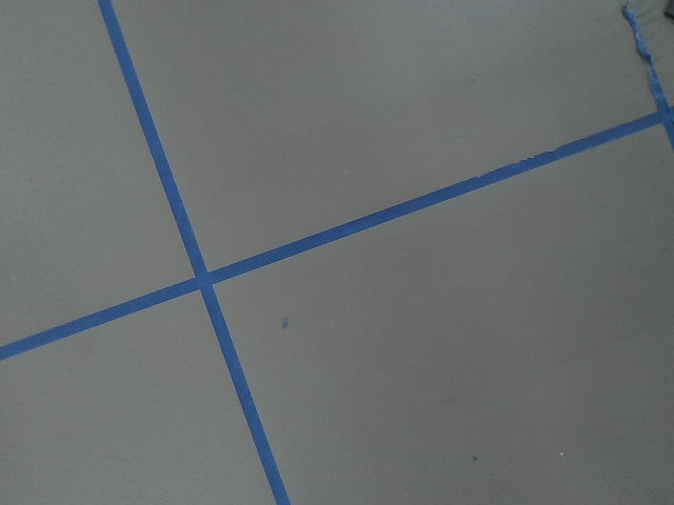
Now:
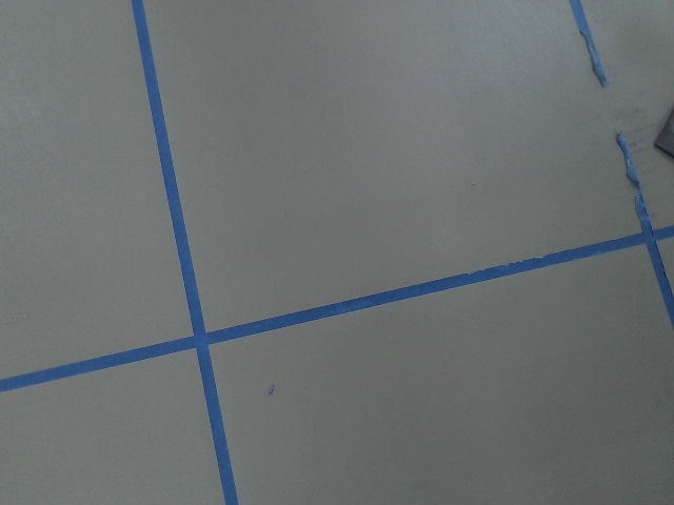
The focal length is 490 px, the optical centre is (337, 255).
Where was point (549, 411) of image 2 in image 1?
[574, 310]
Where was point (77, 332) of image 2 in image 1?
[71, 289]
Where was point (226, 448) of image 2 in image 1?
[247, 387]
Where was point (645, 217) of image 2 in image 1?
[659, 94]
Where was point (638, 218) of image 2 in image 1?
[653, 96]
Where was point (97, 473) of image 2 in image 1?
[117, 429]
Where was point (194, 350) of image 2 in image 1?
[198, 292]
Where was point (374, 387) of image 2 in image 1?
[391, 307]
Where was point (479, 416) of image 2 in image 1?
[503, 323]
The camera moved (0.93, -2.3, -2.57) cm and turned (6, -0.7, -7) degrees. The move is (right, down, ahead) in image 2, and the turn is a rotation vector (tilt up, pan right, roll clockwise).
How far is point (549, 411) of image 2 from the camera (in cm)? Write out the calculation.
Same point in image 1: (574, 310)
Lens distortion: small
Corrected for the turn = (574, 310) rotated by (-6, 0.7, 7) degrees = (575, 393)
Parallax in x = 575 - 549 = 26 px
Pixels from centre = 575 - 337 = 238 px
Depth = (focal length * move right - pixels from centre * move ahead) / parallax = (490 * 0.93 - 238 * (-2.57)) / 26 = (455.7 - (-611.66)) / 26 = 1067.36 / 26 = 41.1 cm
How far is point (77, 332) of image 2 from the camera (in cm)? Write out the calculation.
Same point in image 1: (71, 289)
Lens distortion: small
Corrected for the turn = (71, 289) rotated by (-6, 0.7, 7) degrees = (71, 308)
Parallax in y = 308 - 332 = -24 px
Pixels from centre = 308 - 255 = 53 px
Depth = (focal length * move down - pixels from centre * move ahead) / parallax = (490 * (-2.3) - 53 * (-2.57)) / (-24) = (-1127 - (-136.21)) / (-24) = -990.79 / (-24) = 41.3 cm
